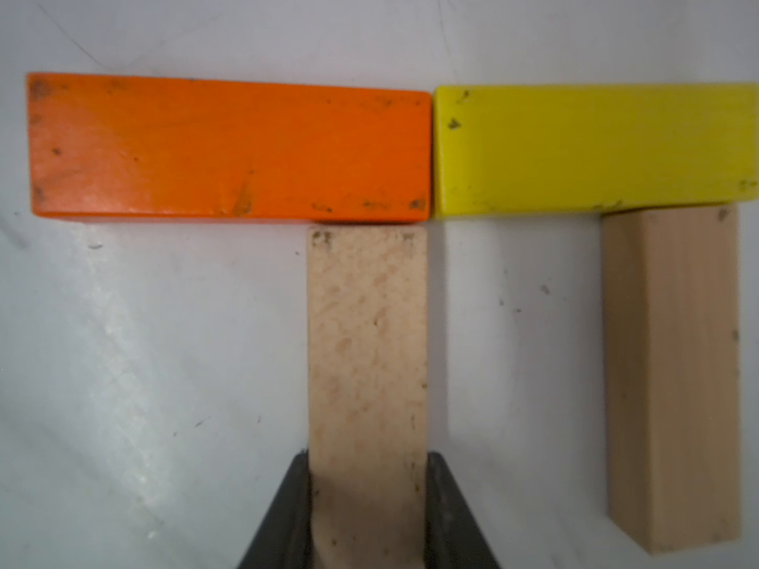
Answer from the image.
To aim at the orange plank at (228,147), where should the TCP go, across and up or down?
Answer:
The gripper is lined up with the orange plank at (228,147) once it moves 31 millimetres to the left and 77 millimetres up.
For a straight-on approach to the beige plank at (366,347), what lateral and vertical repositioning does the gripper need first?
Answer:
The sideways and vertical offset from the gripper's axis to the beige plank at (366,347) is 0 millimetres to the left and 36 millimetres up.
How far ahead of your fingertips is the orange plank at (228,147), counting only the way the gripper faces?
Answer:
Projected onto the approach axis, the distance from the fingertips to the orange plank at (228,147) comes to 20 millimetres.
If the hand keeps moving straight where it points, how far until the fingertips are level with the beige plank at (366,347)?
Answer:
The forward offset of the beige plank at (366,347) from the gripper's fingertips along the gripper's pointing direction is 6 millimetres.
